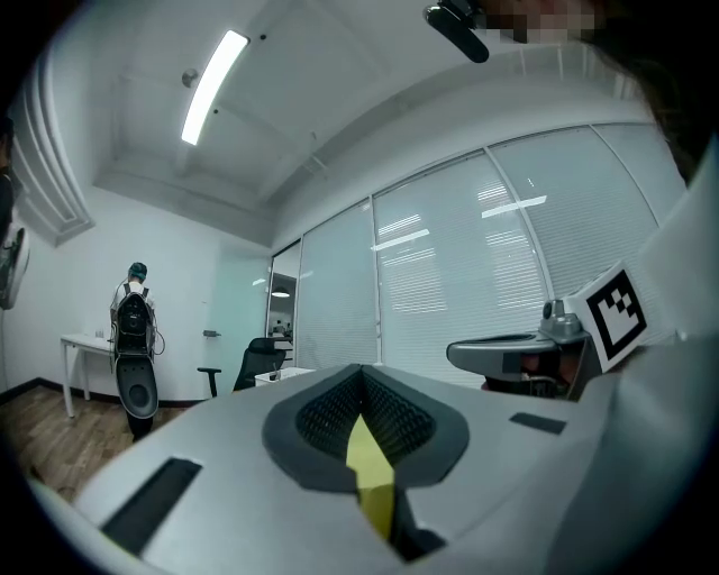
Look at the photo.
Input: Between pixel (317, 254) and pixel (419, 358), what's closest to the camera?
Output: pixel (419, 358)
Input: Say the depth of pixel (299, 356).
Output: 1.71 m
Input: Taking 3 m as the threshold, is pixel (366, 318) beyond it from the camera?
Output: no
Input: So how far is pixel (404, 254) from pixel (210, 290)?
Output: 2.41 m
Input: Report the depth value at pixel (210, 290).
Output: 1.82 m
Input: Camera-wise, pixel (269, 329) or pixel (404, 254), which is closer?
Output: pixel (404, 254)
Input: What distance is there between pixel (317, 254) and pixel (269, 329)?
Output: 1.53 m
